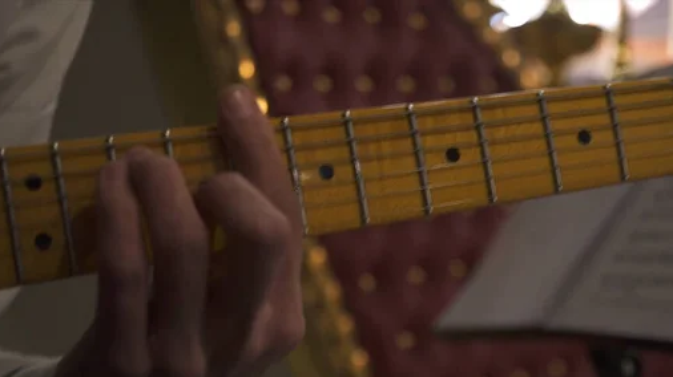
- Work out how far the surface at 216,332 is from the camera's viewpoint.
- 393 millimeters
- Work out how far the fret wire at pixel 64,207 is from the camera's viewpoint.
- 381 millimeters
- Work out how far the surface at 572,262 is from the camera's viewpoint.
- 571 millimeters
- Work out how far the surface at 283,319 is from the camera's viewpoint.
- 412 millimeters
- Work out how far the surface at 474,113 is from the camera's viewpoint.
- 445 millimeters
- Straight-line distance, the fret wire at pixel 64,207 to the surface at 283,319?
- 99 millimeters
- Length of the straight line joining the surface at 216,332 and the surface at 572,262?
- 251 millimeters
